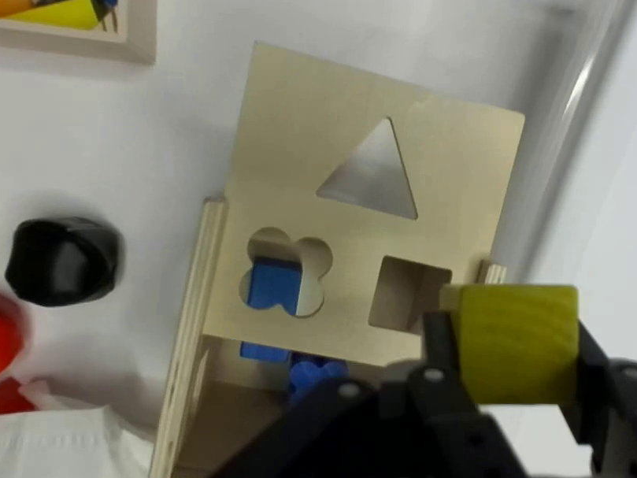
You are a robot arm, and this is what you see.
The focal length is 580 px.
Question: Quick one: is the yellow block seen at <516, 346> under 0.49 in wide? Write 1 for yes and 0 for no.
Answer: 0

